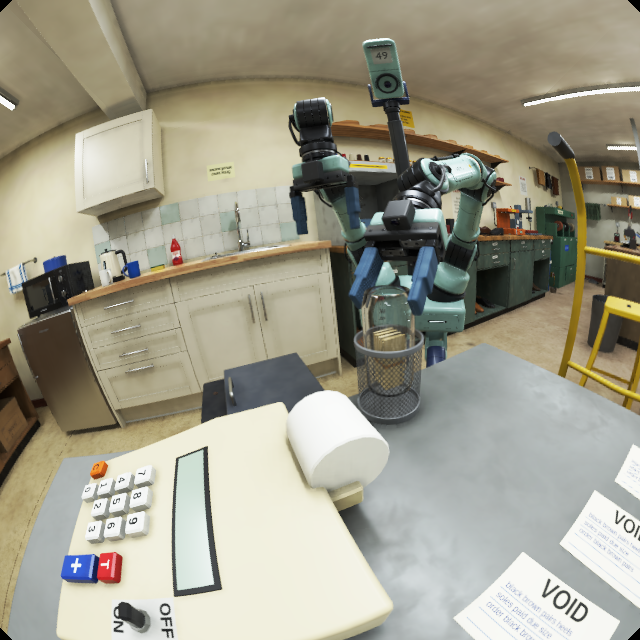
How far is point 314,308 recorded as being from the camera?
163.3 cm

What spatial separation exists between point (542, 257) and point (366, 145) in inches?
101.52

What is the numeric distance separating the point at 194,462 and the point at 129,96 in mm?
2144

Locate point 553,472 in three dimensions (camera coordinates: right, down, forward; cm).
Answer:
(23.2, 15.1, 16.2)

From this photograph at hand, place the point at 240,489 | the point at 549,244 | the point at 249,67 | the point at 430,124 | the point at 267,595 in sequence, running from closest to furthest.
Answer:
1. the point at 267,595
2. the point at 240,489
3. the point at 249,67
4. the point at 430,124
5. the point at 549,244

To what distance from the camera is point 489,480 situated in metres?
0.186

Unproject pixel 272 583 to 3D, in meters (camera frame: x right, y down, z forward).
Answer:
(-0.024, 0.134, 0.087)

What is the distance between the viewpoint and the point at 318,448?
0.151 metres

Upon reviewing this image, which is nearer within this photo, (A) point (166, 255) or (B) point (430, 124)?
(A) point (166, 255)

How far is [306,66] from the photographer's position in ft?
4.813

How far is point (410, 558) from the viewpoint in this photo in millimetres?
137

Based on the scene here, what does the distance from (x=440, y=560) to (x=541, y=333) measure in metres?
2.654

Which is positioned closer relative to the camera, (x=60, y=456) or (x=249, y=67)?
(x=60, y=456)

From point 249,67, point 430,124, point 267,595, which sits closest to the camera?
point 267,595

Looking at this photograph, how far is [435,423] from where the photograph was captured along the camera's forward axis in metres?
0.282

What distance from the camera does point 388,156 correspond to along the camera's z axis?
212.6 cm

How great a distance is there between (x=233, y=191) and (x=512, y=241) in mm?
2672

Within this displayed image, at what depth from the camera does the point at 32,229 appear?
1.186 metres

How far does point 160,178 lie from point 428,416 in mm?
2059

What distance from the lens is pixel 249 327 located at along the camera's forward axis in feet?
4.961

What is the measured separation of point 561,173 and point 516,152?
7.011ft

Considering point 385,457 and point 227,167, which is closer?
point 385,457

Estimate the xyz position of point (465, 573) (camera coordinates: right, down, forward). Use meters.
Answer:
(0.106, 0.184, 0.110)
